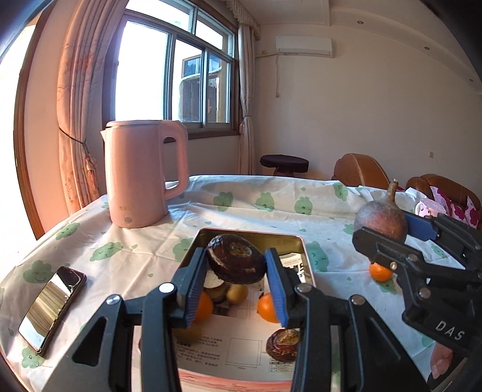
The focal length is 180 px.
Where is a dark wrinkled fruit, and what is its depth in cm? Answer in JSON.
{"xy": [238, 263], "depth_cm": 10.7}
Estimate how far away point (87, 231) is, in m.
0.283
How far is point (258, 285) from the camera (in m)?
0.222
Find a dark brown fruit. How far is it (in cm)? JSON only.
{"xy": [382, 215], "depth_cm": 9.5}
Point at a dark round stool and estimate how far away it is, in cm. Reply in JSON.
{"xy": [285, 165], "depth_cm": 197.5}
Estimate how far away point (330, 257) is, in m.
0.267
